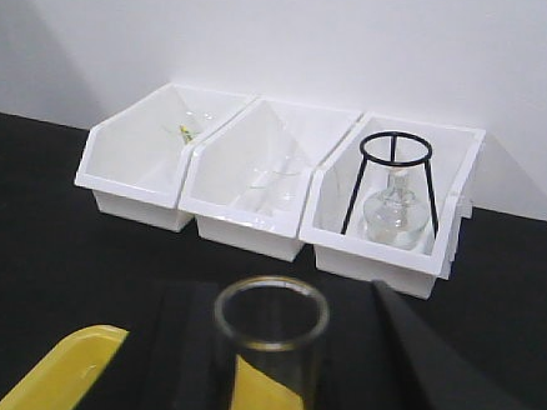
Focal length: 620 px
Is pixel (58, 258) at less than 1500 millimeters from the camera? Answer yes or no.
yes

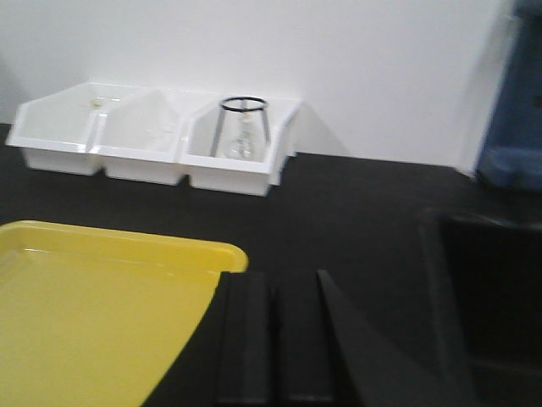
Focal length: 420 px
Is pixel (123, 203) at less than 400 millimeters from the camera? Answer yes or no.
no

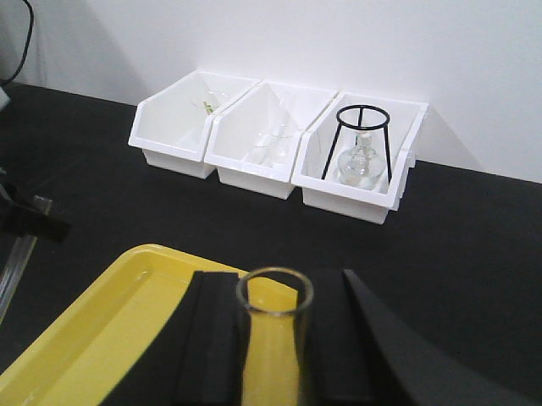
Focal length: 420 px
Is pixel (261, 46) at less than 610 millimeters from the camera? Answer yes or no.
no

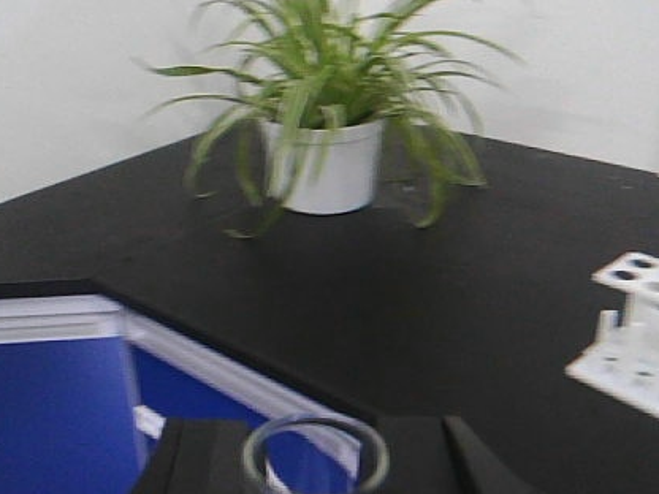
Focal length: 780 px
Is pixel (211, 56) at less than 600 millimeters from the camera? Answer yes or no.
no

